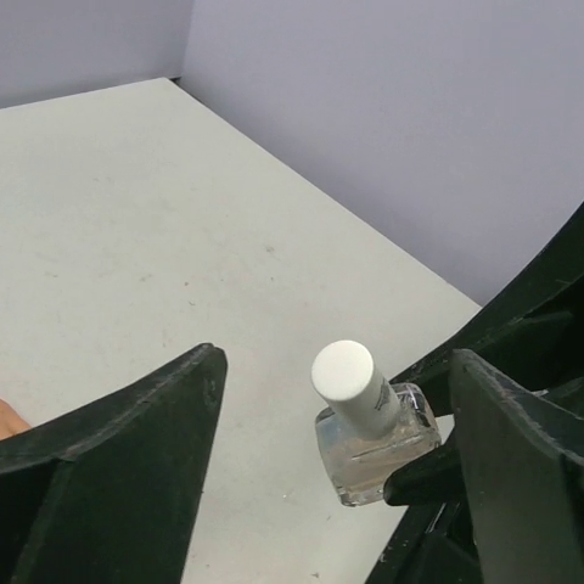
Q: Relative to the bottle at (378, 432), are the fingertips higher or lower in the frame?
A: In the frame, the fingertips appear higher than the bottle at (378, 432).
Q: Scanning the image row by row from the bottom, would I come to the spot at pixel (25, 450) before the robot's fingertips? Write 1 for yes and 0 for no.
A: 1.
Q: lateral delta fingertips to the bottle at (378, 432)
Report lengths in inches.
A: About 0.5 inches right.
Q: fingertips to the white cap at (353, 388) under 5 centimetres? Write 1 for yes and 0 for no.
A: 1
